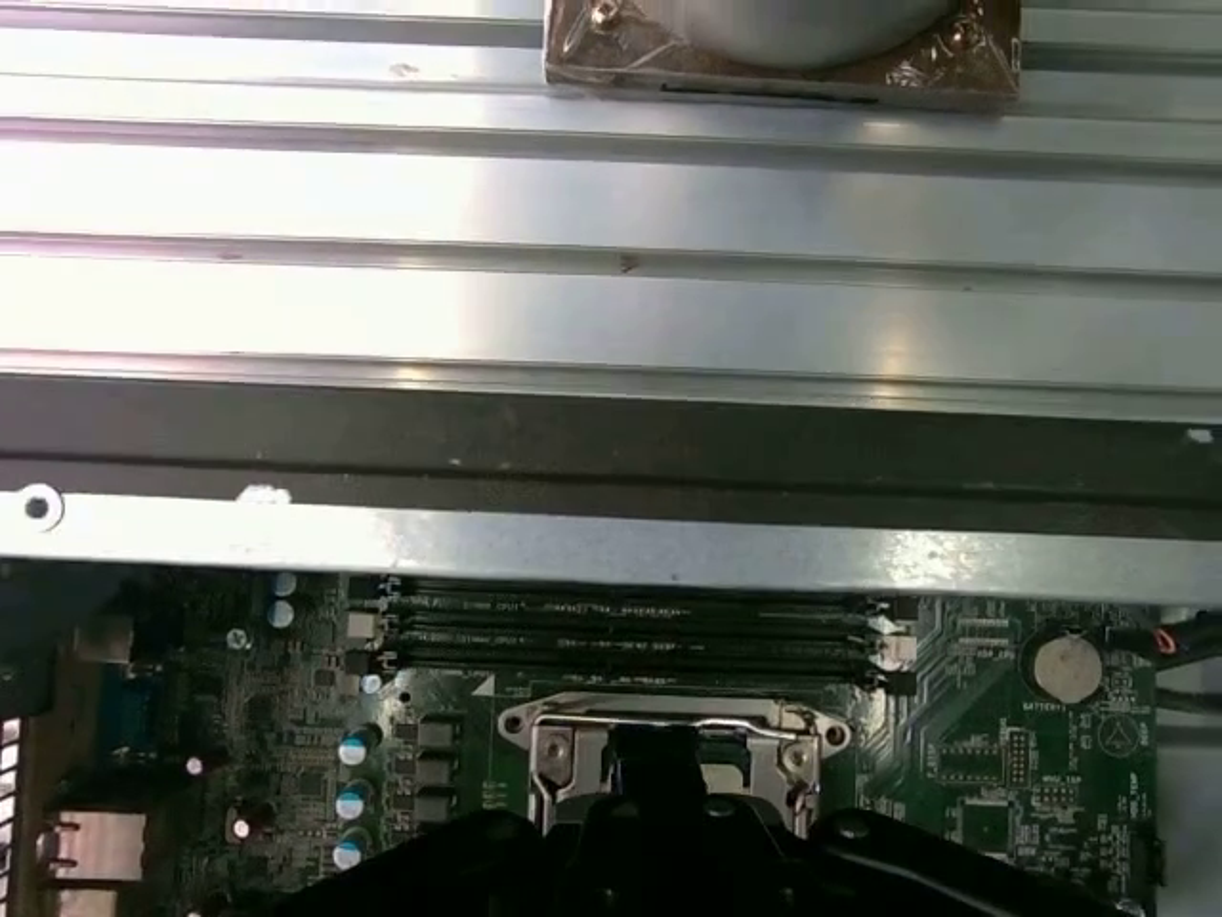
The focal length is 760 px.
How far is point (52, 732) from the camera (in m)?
0.19
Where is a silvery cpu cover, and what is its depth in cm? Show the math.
Pixel: (909, 52)
Endpoints: (547, 54), (1018, 54)
Size in the image = 1018 - 547 = 471 px
Physical size ~ 15.7 cm
Distance from the camera = focal length * physical size / size in the image = 760 * 15.7 / 471 = 25.3 cm
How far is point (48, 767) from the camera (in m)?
0.19
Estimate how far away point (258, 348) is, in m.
0.25
